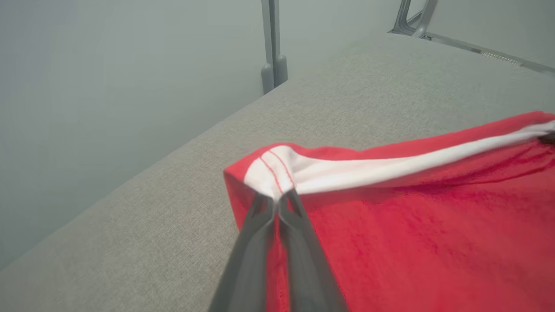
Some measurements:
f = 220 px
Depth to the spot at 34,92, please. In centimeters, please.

31.6

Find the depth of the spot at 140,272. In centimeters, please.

18.0

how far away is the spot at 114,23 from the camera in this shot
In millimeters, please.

346

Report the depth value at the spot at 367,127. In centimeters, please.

28.9

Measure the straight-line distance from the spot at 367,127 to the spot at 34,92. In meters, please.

0.488

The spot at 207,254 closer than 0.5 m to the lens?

yes

